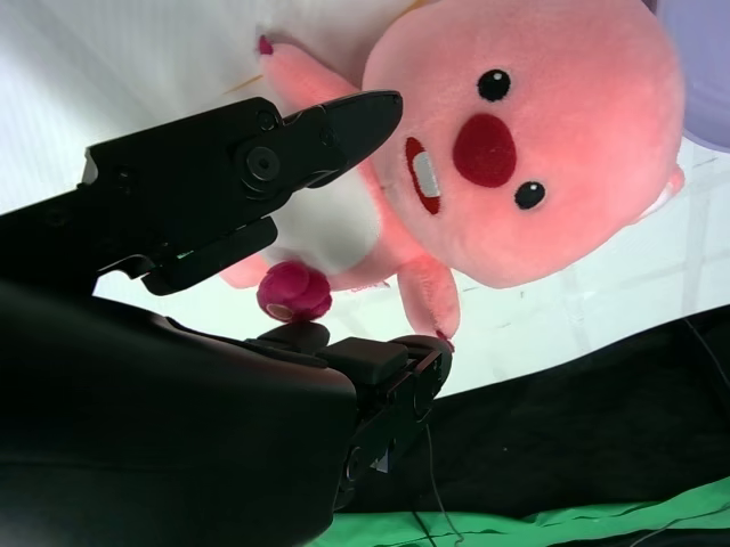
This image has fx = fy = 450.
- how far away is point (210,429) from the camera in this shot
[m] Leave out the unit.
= 0.063
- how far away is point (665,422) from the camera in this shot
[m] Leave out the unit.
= 0.644
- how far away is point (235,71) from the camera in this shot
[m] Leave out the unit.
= 0.211
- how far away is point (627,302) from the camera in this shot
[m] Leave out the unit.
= 0.396
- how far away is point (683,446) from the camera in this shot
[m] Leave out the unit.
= 0.619
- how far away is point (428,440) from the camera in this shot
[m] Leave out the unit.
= 0.796
